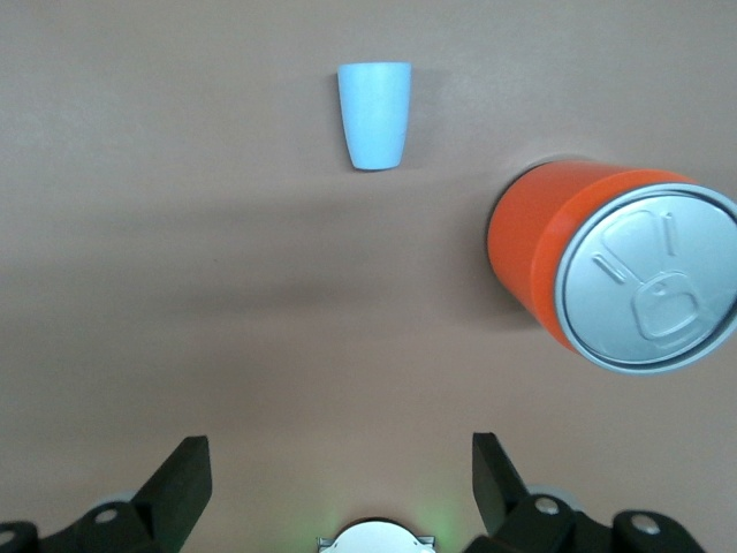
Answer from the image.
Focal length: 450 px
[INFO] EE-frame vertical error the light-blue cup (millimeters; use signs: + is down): -214
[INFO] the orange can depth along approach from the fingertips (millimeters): 199
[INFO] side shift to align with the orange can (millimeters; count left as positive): -211
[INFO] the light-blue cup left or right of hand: right
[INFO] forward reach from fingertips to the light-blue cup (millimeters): 305
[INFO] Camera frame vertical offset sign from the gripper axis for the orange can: up
